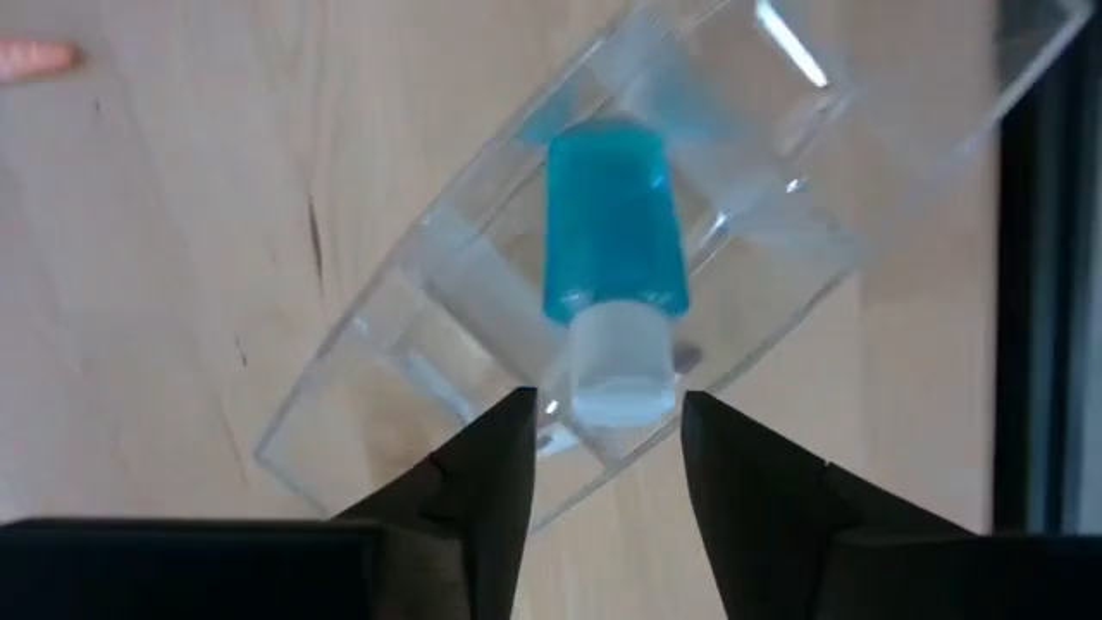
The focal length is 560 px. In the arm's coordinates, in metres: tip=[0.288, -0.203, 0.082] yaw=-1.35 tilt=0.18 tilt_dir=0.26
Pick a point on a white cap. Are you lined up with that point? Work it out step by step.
White cap: at (622, 365)
Going straight down, the gripper lands at: (607, 412)
Offset right in the picture ≈ 0.002 m
Offset up in the picture ≈ 0.011 m
Picture right, in the arm's axes = (cos(yaw), sin(yaw)) = (cos(-1.35), sin(-1.35)) = (0.219, -0.976)
Picture up, in the arm's axes = (-sin(yaw), cos(yaw)) = (0.976, 0.219)
Move = offset right × picture right + offset up × picture up = 0.002 × (0.219, -0.976) + 0.011 × (0.976, 0.219) = (0.011, 0.000) m
Goal = tip + move = (0.288, -0.203) + (0.011, 0.000) = (0.299, -0.203) m
Length of the move = √(0.011² + 0.000²) = 0.011 m
Lined up (within 0.02 m)? 0.011 < 0.02, so yes
